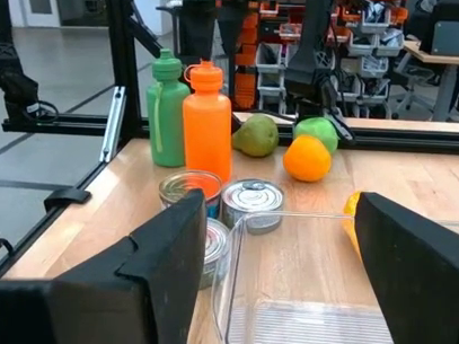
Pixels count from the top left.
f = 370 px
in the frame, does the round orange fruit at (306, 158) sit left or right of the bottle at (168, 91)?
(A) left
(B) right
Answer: (B)
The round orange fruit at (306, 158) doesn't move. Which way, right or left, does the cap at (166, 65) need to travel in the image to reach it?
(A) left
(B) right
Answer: (B)
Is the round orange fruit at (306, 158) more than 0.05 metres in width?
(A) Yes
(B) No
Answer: (A)
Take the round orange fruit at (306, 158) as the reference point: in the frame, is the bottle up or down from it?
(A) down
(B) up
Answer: (B)
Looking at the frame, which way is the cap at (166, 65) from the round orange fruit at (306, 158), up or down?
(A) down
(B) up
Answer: (B)
